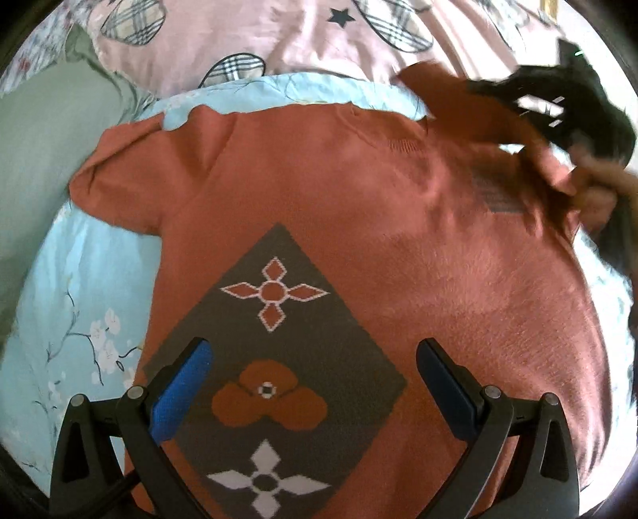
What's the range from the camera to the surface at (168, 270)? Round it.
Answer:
7 in
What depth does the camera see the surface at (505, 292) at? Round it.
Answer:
7 in
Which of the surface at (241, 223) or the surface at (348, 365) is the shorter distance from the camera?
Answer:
the surface at (348, 365)
